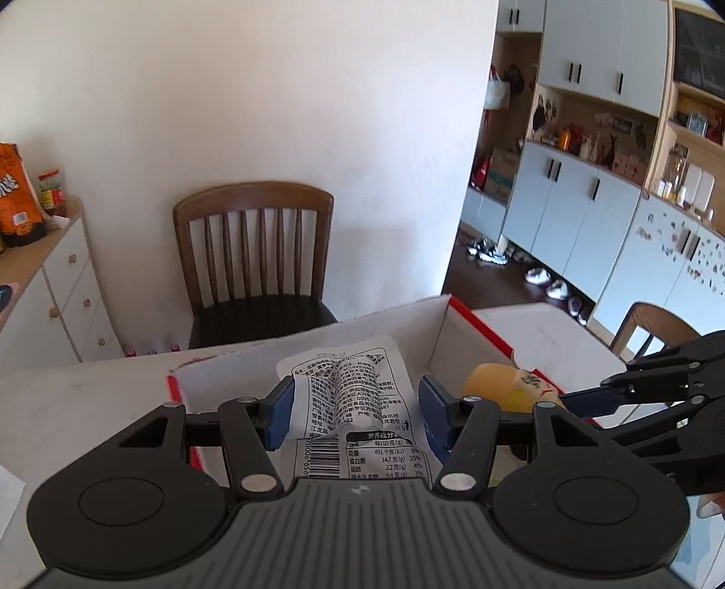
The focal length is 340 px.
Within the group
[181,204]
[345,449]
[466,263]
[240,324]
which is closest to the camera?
[345,449]

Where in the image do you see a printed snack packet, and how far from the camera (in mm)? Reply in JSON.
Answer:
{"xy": [357, 399], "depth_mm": 139}

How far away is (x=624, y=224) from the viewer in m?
1.51

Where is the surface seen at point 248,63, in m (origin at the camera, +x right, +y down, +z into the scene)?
(-0.283, -0.610, 0.680)

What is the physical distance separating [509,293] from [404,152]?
1515 millimetres

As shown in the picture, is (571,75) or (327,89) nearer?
(327,89)

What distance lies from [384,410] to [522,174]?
8.341 feet

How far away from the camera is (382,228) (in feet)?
3.73

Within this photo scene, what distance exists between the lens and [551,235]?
80.86 inches

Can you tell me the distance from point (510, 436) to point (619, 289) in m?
2.16

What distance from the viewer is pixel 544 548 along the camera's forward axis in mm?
37

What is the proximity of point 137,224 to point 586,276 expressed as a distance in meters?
2.34

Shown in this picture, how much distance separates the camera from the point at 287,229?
97.3 cm

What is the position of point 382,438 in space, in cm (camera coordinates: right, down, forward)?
(0.9, 5.4, 12.6)

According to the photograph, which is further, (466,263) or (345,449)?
(466,263)

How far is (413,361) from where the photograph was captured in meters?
0.38

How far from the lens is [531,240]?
2229 mm

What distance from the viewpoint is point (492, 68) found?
2.21m
